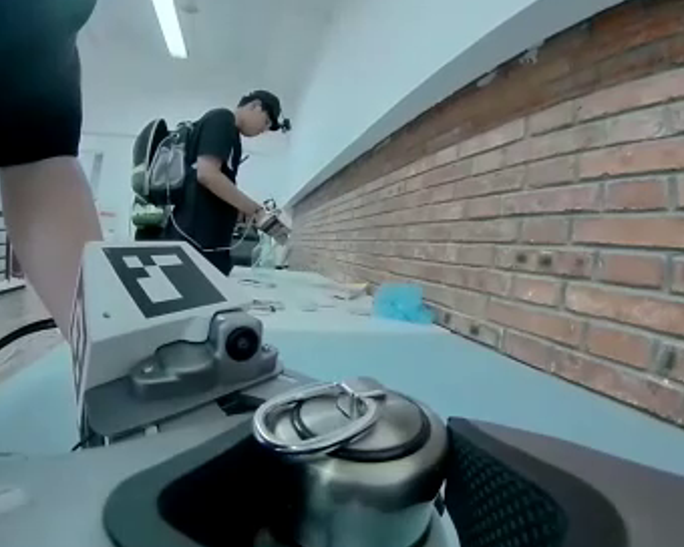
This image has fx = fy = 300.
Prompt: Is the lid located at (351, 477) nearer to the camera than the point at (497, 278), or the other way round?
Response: lid located at (351, 477)

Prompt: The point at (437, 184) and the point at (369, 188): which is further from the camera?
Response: point at (369, 188)

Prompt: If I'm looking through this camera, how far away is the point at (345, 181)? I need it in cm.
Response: 174.2

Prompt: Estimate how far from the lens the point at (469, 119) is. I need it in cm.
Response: 71.1

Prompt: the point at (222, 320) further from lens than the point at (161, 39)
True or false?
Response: False

